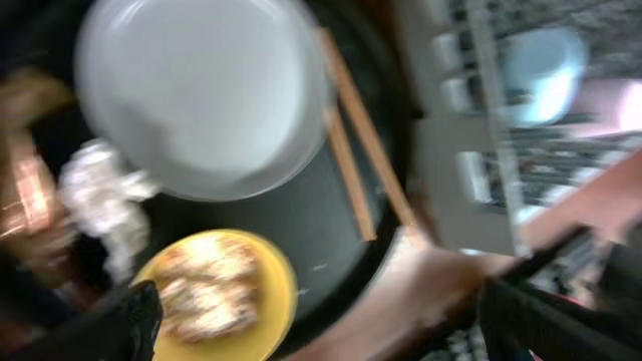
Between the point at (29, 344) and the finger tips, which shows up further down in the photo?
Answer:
the point at (29, 344)
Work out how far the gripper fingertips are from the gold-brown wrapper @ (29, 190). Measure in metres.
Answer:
approximately 0.218 metres
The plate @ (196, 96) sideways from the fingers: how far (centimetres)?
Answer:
10.4 centimetres left
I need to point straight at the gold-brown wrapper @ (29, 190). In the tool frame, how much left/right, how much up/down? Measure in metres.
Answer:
0.186 metres left, then 0.024 metres down
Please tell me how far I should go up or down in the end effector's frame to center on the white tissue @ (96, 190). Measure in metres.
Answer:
0.028 metres down
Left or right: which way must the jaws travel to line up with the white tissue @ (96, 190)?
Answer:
left
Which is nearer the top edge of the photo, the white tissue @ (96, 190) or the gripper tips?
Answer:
the white tissue @ (96, 190)
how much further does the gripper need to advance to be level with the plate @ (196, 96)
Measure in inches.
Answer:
approximately 7.9 inches
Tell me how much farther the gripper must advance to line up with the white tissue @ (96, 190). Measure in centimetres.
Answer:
approximately 12.1 centimetres
